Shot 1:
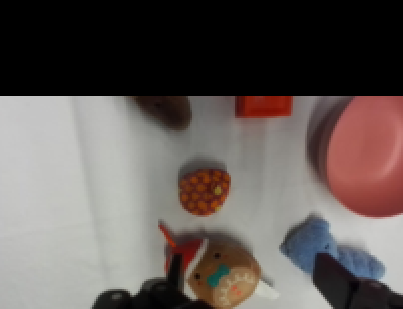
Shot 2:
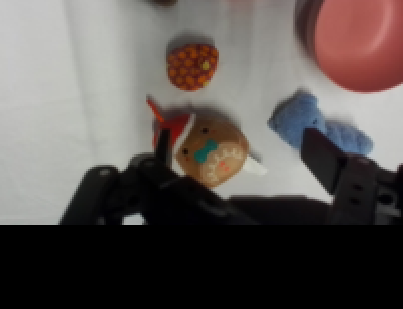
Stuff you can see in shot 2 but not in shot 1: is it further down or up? Down
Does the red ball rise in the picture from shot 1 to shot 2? Yes
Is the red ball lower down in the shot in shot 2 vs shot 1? No
